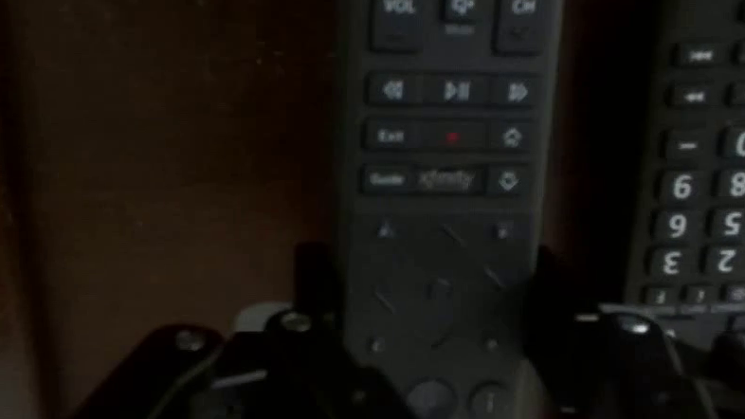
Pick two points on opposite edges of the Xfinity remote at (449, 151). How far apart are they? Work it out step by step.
Actual size ≈ 4.4 cm
Edges: (336, 147), (545, 156)
Apparent size = √((545 − 336)² + (156 − 147)²) = 209 px
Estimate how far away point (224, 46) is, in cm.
18.8
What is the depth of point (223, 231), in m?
0.20
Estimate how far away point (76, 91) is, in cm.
19.1
